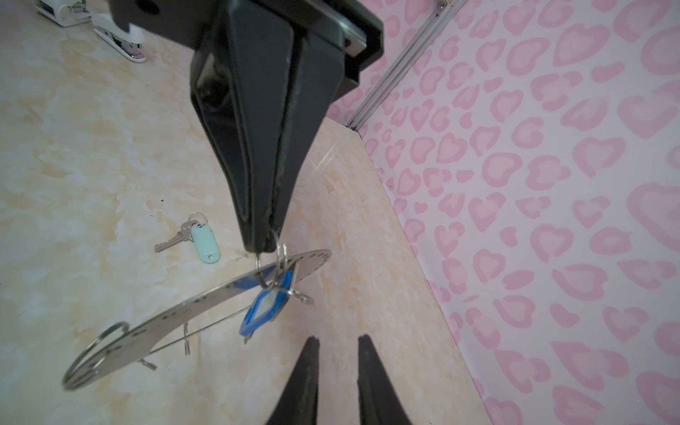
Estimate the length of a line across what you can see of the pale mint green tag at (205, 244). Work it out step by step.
Real size ~ 4.7 cm
Endpoints: (198, 224), (212, 263)
Apparent size = sqrt((212 - 198)**2 + (263 - 224)**2) = 41 px
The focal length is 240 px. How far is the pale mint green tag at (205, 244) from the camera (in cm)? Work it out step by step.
Depth = focal length * real size / apparent size = 240 * 4.7 / 41 = 27.5 cm
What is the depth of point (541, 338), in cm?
42.3
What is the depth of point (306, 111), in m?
0.090
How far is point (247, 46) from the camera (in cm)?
7.3
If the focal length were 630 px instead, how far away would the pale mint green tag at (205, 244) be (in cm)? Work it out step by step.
Depth = focal length * real size / apparent size = 630 * 4.7 / 41 = 72.2 cm
